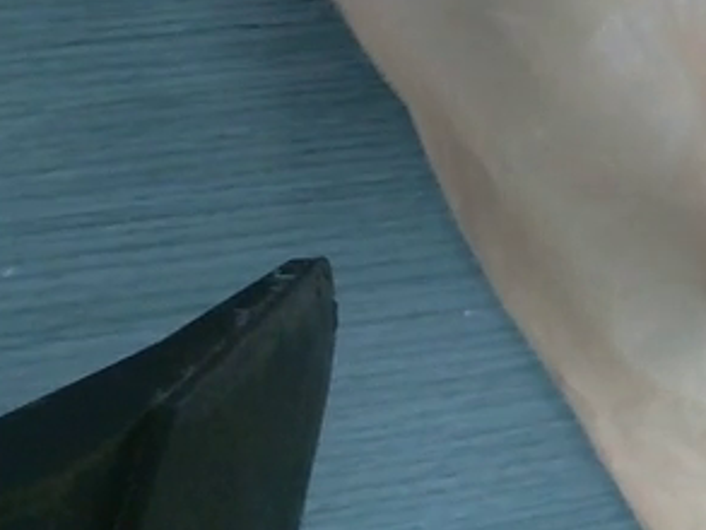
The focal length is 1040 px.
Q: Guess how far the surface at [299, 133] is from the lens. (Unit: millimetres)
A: 173
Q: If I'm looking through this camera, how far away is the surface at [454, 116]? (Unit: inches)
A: 6.5
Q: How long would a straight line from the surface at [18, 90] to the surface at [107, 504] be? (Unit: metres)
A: 0.101
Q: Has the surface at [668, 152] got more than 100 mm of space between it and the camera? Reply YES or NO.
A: YES
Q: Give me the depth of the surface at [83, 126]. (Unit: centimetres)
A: 17.2
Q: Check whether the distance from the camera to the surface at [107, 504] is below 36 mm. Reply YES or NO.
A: NO
